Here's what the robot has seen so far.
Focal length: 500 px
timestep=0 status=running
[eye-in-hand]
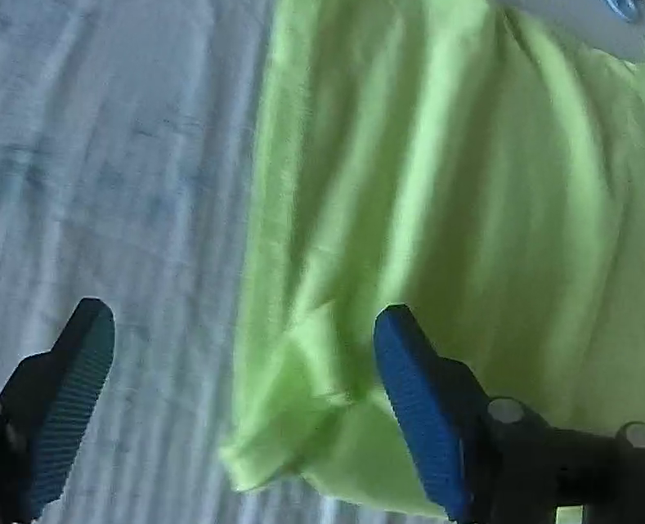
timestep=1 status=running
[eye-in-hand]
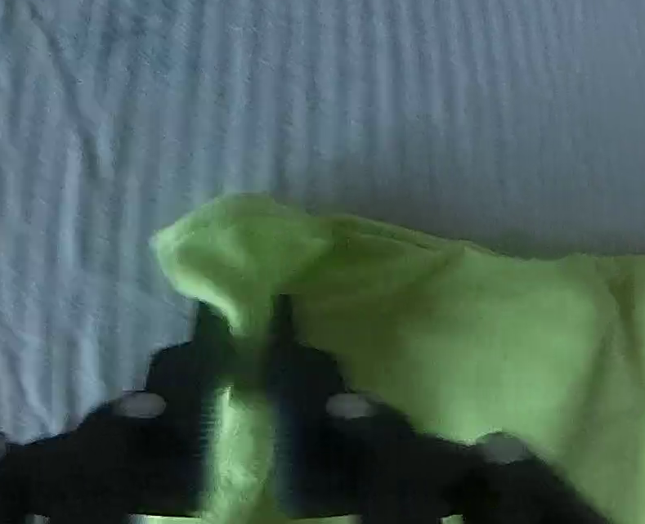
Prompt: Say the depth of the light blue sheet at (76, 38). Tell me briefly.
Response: The depth is 11.5 centimeters.

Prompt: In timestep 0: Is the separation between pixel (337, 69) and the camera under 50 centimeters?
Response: yes

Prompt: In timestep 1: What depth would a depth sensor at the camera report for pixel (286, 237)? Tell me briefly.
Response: Approximately 11.3 centimeters.

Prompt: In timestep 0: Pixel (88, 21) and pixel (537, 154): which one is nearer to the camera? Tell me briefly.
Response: Pixel (88, 21) is in front.

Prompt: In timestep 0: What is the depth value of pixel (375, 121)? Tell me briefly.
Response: Close to 24.1 centimeters.

